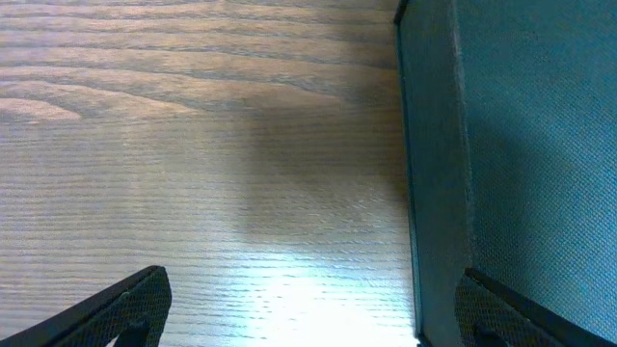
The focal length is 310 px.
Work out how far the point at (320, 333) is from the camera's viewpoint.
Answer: 17.5 centimetres or so.
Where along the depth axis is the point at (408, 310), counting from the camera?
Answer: About 17.3 centimetres from the camera.
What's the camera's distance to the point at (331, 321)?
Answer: Looks like 17.5 centimetres.
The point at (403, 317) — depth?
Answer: Somewhere near 17.3 centimetres.
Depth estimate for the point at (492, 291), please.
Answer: Estimated at 7.6 centimetres.
